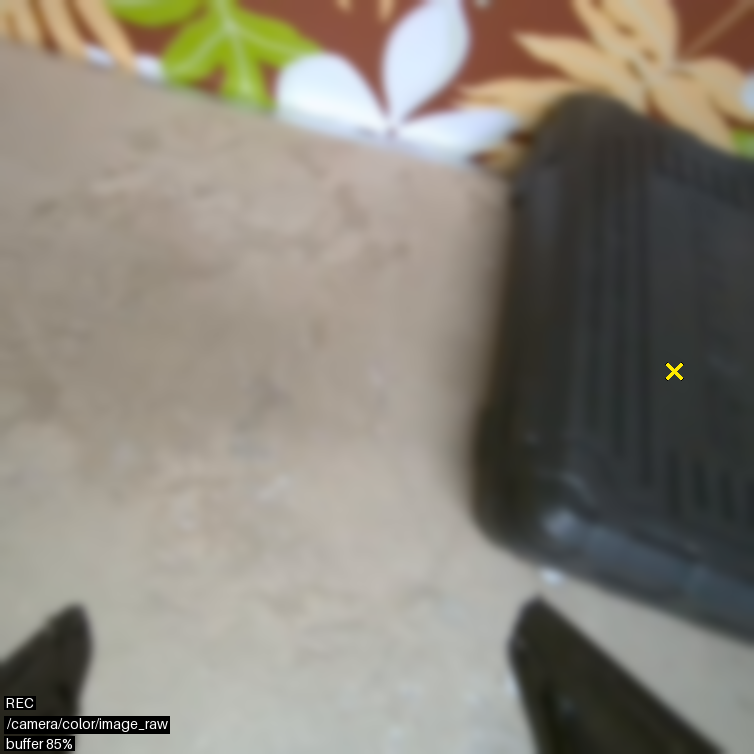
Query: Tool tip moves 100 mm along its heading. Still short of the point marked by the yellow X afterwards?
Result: Yes
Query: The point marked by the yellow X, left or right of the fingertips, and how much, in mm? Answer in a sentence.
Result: The left-right offset of the point marked by the yellow X with respect to the end effector is 228 mm to the right.
